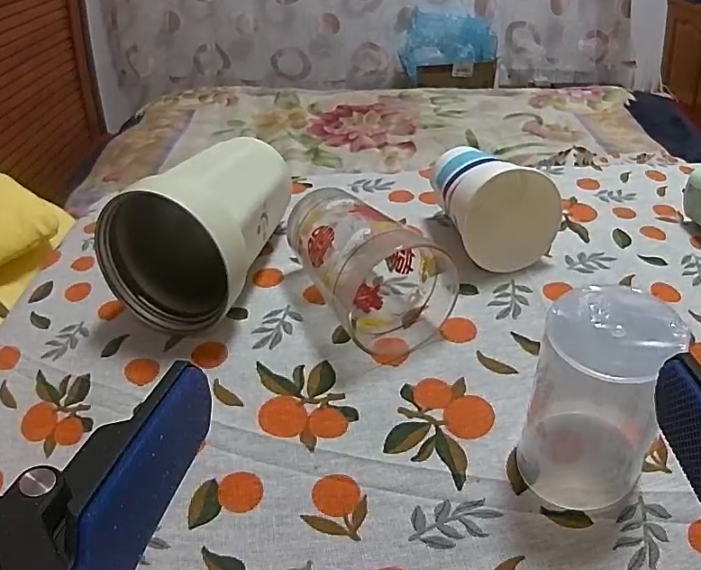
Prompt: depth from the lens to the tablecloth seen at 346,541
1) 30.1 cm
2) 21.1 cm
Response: 2

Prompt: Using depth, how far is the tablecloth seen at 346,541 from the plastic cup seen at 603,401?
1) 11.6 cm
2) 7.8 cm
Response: 1

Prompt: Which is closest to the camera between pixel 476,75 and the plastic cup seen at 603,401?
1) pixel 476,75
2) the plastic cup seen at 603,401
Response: 2

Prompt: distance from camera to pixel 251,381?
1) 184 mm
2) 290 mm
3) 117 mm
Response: 2

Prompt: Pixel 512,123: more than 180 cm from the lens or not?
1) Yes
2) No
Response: 2

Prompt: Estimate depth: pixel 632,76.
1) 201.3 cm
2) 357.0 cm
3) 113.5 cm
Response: 1

